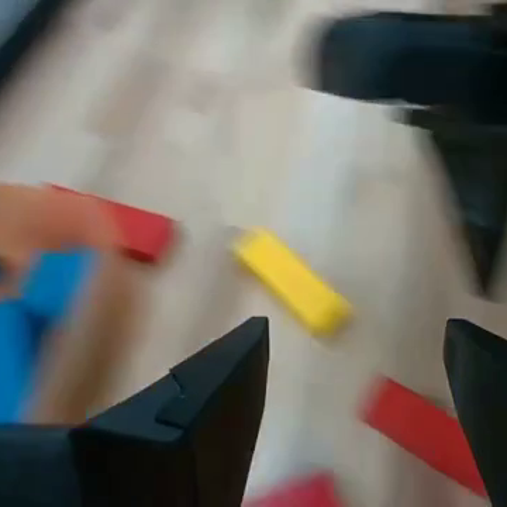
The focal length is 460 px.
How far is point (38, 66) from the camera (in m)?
0.36
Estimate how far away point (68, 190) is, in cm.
30.5
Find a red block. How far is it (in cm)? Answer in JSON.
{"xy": [426, 433], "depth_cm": 23.3}
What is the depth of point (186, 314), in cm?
26.9
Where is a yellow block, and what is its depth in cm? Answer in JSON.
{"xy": [289, 282], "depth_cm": 26.8}
